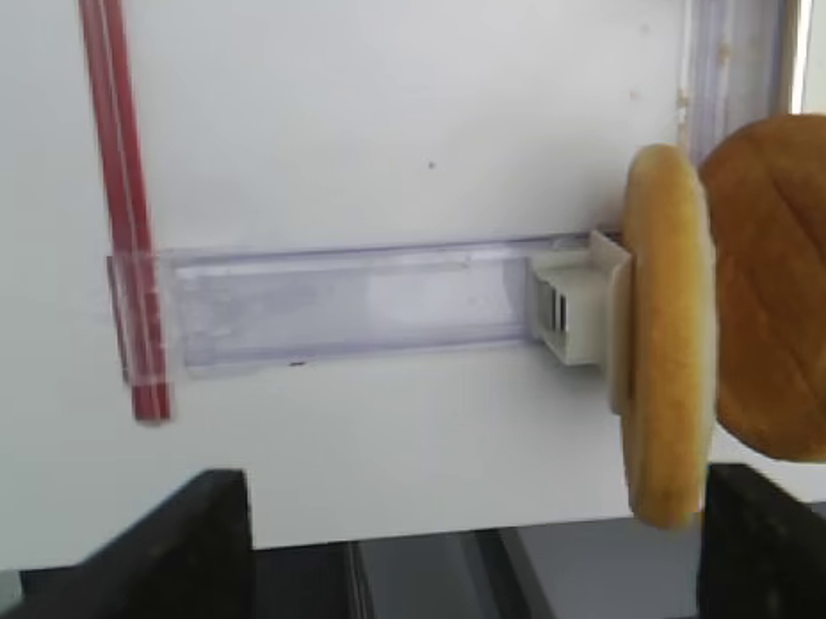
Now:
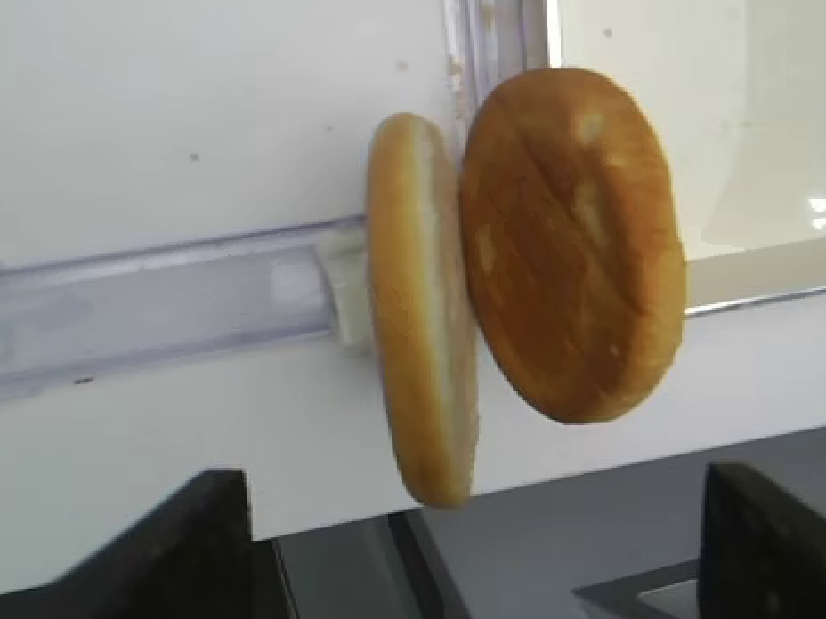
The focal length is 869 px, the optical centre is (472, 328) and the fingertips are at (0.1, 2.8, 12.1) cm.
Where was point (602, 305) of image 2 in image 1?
out of view
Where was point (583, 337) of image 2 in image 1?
[819, 378]
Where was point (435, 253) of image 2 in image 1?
[713, 285]
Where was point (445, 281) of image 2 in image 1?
[717, 312]
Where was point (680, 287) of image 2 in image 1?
out of view
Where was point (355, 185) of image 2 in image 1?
[572, 206]
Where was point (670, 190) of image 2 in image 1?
out of view
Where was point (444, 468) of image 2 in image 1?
[687, 490]
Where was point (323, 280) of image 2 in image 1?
[532, 292]
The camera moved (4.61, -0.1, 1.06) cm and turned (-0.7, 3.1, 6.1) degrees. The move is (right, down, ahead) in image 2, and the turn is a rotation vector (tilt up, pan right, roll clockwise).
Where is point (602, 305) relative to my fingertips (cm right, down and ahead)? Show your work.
Same point in image 1: out of view, so can't triangulate
Depth by eye ~ 19.2 cm
Right of the camera = (x - centre x) * depth / focal length = (602 - 472) * 19.2 / 869 = 2.9 cm
Down from the camera = (y - centre y) * depth / focal length = (305 - 328) * 19.2 / 869 = -0.5 cm
From the fingertips = (right, down, depth) - fingertips = (2.9, -0.5, 19.2) - (0.1, 2.8, 12.1) = (2.8, -3.3, 7.1) cm
If I closed now, would that point be between the fingertips? no
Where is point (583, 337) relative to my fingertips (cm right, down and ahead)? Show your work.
Same point in image 1: (819, 378)
Lens distortion: small
Without the rotation = (819, 378) rotated by (0.7, -3.1, -6.1) degrees = (768, 333)
Parallax in x = 768 - 583 = 185 px
Pixels from centre = 768 - 472 = 296 px
Depth = (focal length * move right - pixels from centre * move ahead) / parallax = (869 * 4.61 - 296 * 1.06) / 185 = (4006.09 - 313.76) / 185 = 3692.33 / 185 = 20.0 cm
Right of the camera = (x - centre x) * depth / focal length = (583 - 472) * 20.0 / 869 = 2.6 cm
Down from the camera = (y - centre y) * depth / focal length = (337 - 328) * 20.0 / 869 = 0.2 cm
From the fingertips = (right, down, depth) - fingertips = (2.6, 0.2, 20.0) - (0.1, 2.8, 12.1) = (2.5, -2.6, 7.9) cm
If I closed now, would that point be between the fingertips? no
